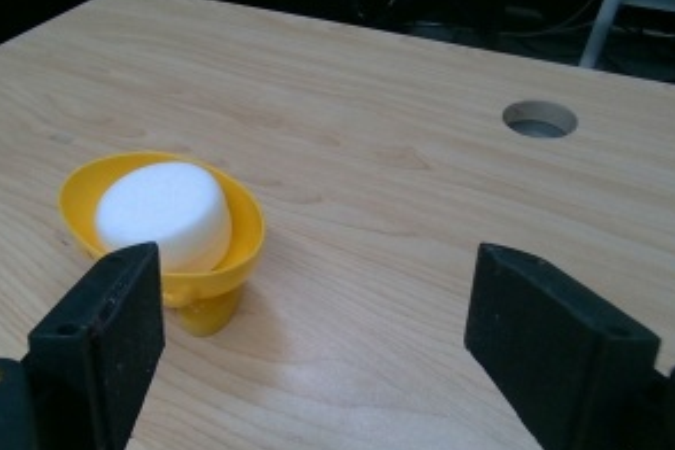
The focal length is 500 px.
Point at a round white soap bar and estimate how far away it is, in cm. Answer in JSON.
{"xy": [161, 207], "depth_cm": 23.7}
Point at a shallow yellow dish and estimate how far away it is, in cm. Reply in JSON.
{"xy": [203, 295], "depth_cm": 23.0}
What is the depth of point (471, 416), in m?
0.217
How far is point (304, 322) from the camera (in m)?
0.260
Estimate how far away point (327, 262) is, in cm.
28.6
